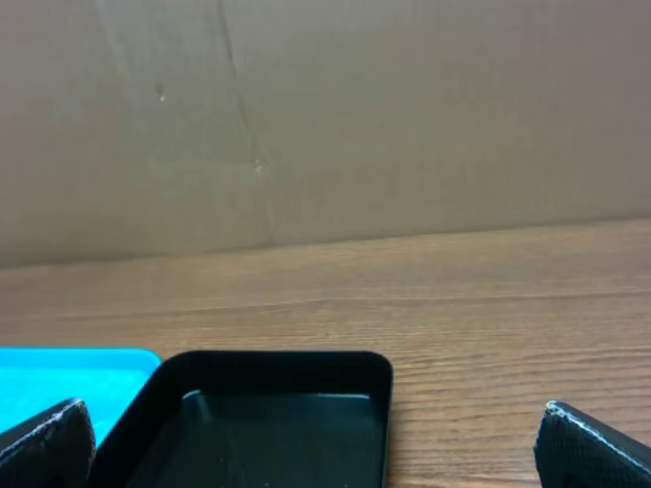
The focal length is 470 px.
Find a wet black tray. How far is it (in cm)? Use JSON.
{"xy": [248, 435], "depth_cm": 34.2}
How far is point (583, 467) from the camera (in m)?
0.079
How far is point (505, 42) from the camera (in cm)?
50.1
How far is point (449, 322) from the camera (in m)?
0.434
